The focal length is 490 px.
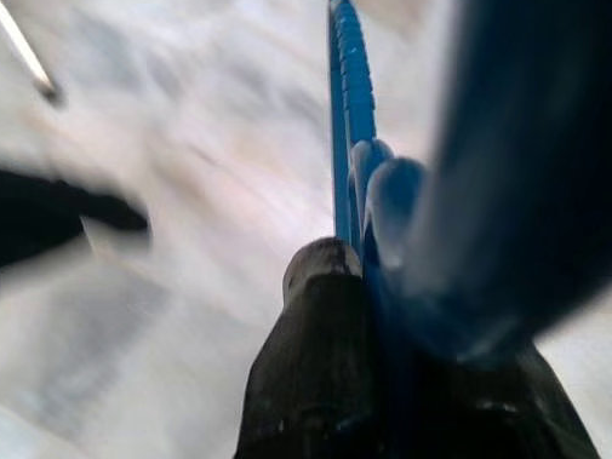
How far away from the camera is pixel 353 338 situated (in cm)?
6.7

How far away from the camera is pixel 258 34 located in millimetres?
814

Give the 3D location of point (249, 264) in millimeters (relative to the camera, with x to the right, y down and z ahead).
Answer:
(-84, 51, 722)

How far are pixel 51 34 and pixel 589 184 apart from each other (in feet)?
3.254

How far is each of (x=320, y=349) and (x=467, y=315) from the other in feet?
0.088

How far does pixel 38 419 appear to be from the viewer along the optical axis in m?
0.719

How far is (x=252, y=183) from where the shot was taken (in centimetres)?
75.4

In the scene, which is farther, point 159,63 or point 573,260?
point 159,63

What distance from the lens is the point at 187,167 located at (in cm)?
77.7

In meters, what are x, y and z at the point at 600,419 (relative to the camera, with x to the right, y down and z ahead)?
(0.373, 0.241, 0.630)

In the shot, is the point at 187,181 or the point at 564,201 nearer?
the point at 564,201

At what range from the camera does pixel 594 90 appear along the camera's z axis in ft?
0.279

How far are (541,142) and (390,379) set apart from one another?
5.2 cm

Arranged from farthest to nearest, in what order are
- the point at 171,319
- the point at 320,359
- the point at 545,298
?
the point at 171,319, the point at 545,298, the point at 320,359

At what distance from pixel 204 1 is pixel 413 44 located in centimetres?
37.1

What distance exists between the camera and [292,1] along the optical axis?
0.822m

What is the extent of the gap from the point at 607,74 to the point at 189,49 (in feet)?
2.722

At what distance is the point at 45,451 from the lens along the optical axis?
0.706m

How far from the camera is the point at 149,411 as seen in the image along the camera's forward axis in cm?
69.5

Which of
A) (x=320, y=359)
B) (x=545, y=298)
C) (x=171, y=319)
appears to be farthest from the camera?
(x=171, y=319)

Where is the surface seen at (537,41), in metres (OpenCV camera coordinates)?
(0.043, -0.035, 0.089)

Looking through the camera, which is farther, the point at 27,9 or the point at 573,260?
the point at 27,9
